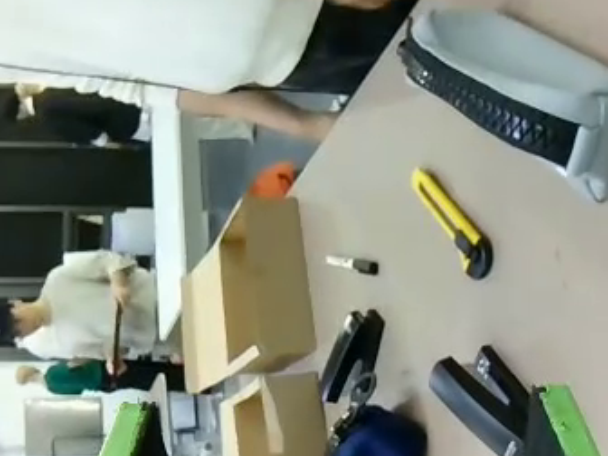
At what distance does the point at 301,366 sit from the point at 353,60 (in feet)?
1.496

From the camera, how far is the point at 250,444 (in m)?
1.024

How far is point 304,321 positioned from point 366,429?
324mm

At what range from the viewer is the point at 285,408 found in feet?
2.869

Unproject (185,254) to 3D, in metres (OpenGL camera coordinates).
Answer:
(-0.401, -0.088, -2.207)

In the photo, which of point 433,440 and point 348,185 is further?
point 348,185

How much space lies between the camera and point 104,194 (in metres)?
6.412

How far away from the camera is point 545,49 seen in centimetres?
42.0

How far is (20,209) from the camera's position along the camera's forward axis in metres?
6.090

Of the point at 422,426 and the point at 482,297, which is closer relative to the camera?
the point at 482,297

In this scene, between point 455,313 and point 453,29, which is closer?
point 453,29

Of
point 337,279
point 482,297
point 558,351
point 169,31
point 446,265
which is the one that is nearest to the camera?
point 558,351

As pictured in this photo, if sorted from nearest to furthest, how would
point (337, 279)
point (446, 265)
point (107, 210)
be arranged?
1. point (446, 265)
2. point (337, 279)
3. point (107, 210)

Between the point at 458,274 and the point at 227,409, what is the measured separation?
2.057ft

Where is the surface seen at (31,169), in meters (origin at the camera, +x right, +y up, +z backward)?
(-2.697, 0.592, -6.146)

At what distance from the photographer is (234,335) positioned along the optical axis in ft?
3.568

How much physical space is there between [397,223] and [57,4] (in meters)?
0.469

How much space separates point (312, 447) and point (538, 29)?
24.54 inches

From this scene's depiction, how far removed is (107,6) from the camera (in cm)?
72.4

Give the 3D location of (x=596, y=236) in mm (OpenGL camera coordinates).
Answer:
(201, -5, -424)

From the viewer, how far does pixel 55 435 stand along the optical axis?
581.3 cm

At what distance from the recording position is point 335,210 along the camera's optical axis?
0.872m

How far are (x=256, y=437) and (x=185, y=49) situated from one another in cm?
61.4
